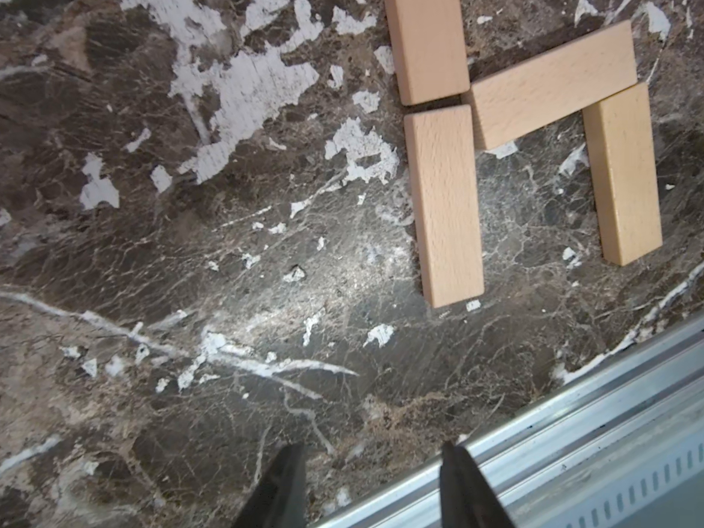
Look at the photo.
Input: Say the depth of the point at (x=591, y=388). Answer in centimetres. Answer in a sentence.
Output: Measured from the camera, the point at (x=591, y=388) is 26.2 cm away.
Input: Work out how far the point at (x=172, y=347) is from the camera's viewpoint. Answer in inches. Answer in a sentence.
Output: Along the camera's viewing axis, the point at (x=172, y=347) is 7.7 in out.
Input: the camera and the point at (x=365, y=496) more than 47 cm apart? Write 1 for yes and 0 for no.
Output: 0
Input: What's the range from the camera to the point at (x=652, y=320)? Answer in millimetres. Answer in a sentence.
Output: The distance from the camera to the point at (x=652, y=320) is 258 mm.
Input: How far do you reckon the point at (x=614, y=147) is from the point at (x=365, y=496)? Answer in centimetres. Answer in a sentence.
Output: Taking depth into account, the point at (x=614, y=147) and the point at (x=365, y=496) are 22.9 cm apart.
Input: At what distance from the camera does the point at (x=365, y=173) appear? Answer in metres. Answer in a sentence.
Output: Along the camera's viewing axis, the point at (x=365, y=173) is 0.190 m out.
